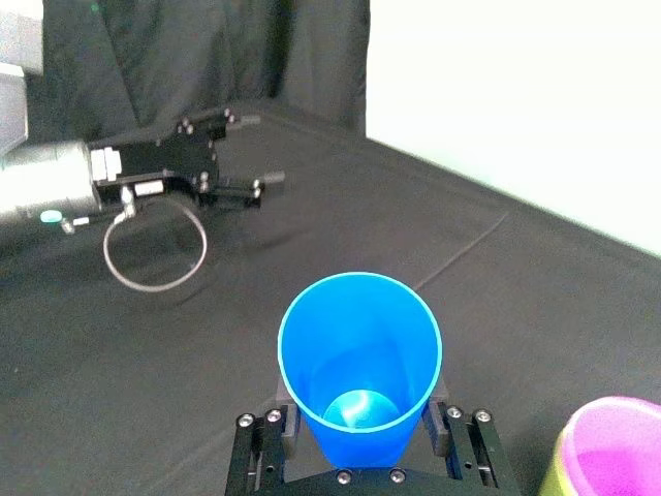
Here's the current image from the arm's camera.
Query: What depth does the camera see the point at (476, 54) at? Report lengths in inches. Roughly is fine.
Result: 29
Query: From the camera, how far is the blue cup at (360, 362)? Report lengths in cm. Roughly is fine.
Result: 19
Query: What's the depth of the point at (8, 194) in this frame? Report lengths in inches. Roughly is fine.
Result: 11
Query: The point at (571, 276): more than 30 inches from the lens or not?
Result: No.
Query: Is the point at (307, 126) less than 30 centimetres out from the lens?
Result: No.
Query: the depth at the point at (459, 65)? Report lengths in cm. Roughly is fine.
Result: 78
